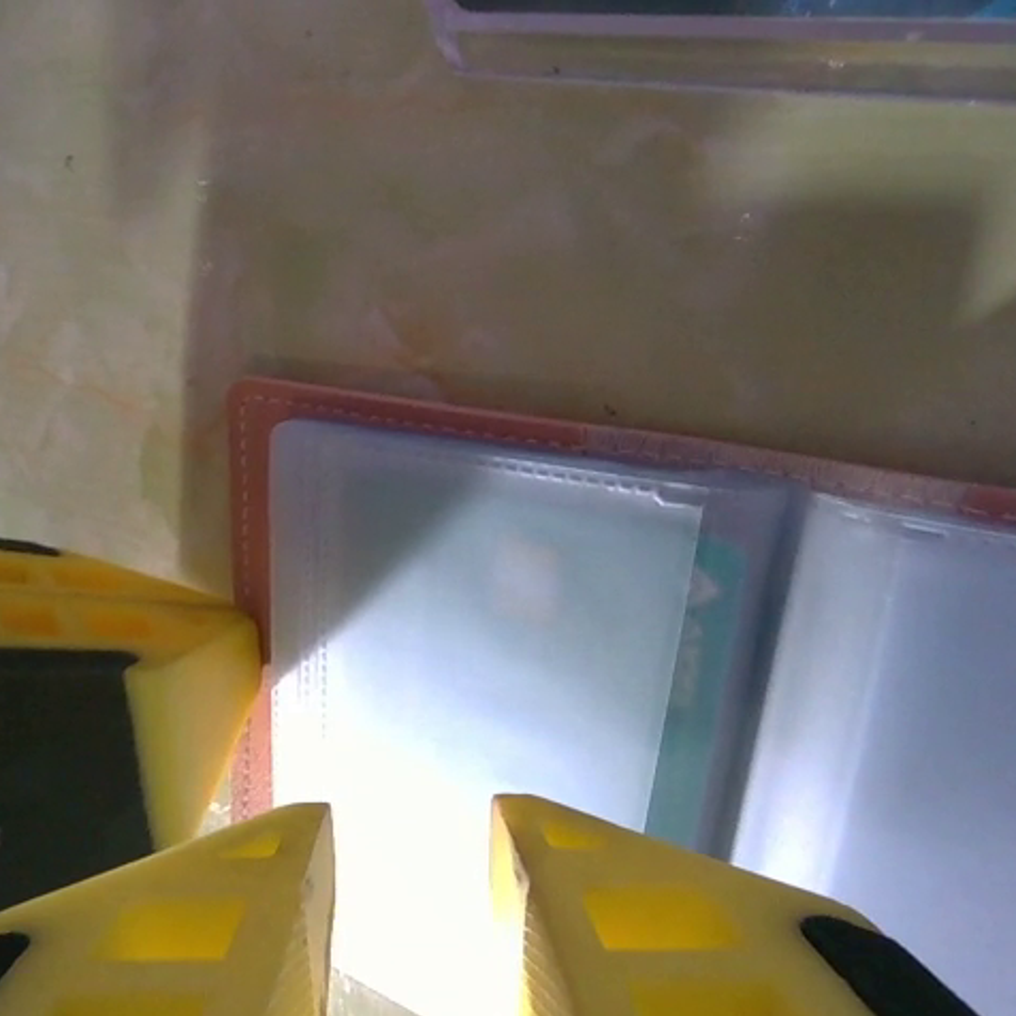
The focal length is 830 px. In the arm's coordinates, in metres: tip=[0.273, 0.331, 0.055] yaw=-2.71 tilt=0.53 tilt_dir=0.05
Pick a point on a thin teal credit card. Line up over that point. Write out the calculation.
Thin teal credit card: at (701, 684)
Where the gripper would land: (506, 729)
Error right in the picture ~ 0.025 m
Error up in the picture ~ 0.012 m
Picture right, in the arm's axes = (cos(yaw), sin(yaw)) = (cos(-2.71), sin(-2.71)) = (-0.908, -0.418)
Picture up, in the arm's axes = (-sin(yaw), cos(yaw)) = (0.418, -0.908)
Move = error right * picture right + error up * picture up = 0.025 * (-0.908, -0.418) + 0.012 * (0.418, -0.908) = (-0.018, -0.021) m
New position = tip + move = (0.273, 0.331) + (-0.018, -0.021) = (0.255, 0.310) m
Distance to move = sqrt((-0.018)**2 + (-0.021)**2) = 0.028 m
Lined up before the move (within 0.02 m)? 0.028 >= 0.02, so no
